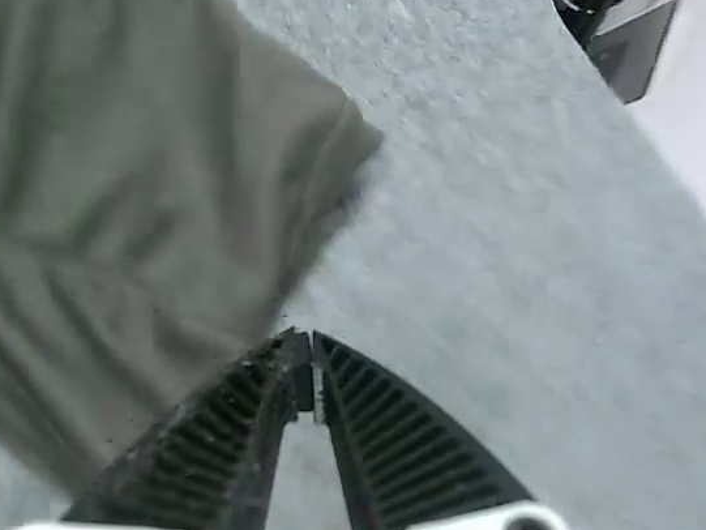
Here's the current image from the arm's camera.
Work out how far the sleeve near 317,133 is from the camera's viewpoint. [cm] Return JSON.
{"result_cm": 29.6}
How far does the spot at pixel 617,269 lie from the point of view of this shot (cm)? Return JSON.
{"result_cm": 38.7}
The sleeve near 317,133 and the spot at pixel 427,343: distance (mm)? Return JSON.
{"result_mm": 122}
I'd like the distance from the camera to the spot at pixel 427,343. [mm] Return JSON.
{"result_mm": 309}
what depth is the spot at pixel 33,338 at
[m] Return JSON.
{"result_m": 0.228}
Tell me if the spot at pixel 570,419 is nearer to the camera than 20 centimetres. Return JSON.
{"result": false}
